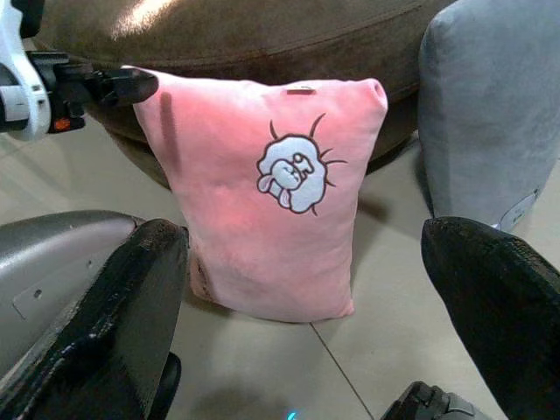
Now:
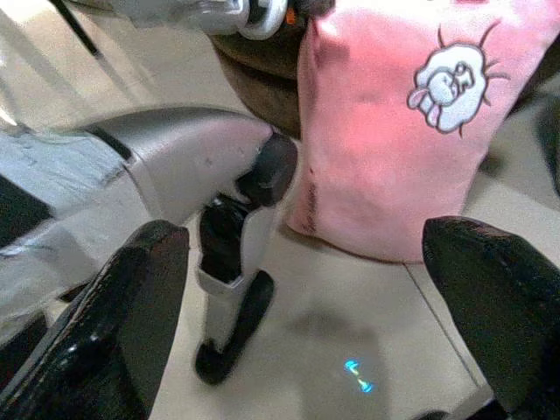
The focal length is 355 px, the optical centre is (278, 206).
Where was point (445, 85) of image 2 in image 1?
[287, 172]
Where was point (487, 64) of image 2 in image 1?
[322, 152]
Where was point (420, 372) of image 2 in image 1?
out of view
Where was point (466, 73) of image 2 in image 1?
[304, 160]
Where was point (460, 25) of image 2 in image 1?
[289, 119]
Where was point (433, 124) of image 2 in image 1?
[286, 206]
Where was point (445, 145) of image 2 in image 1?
[304, 223]
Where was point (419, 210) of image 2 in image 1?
[301, 278]
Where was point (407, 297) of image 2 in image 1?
[313, 357]
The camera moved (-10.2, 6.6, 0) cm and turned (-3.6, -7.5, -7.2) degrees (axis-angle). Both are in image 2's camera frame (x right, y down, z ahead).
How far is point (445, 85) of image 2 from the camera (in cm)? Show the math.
Same point in image 1: (287, 172)
Lens distortion: small
With the camera's turn undone = (287, 172) rotated by (3.6, 7.5, 7.2) degrees = (340, 153)
Disparity in x = 340 - 445 = -105 px
Pixels from centre = 340 - 278 = 62 px
Depth = (focal length * move right - pixels from centre * move ahead) / disparity = (355 * (-10.2) - 62 * 0) / (-105) = (-3621 - 0) / (-105) = -3621 / (-105) = 34.5 cm
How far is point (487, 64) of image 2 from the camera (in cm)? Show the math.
Same point in image 1: (322, 152)
Lens distortion: small
With the camera's turn undone = (322, 152) rotated by (3.6, 7.5, 7.2) degrees = (379, 136)
Disparity in x = 379 - 487 = -108 px
Pixels from centre = 379 - 278 = 101 px
Depth = (focal length * move right - pixels from centre * move ahead) / disparity = (355 * (-10.2) - 101 * 0) / (-108) = (-3621 - 0) / (-108) = -3621 / (-108) = 33.5 cm
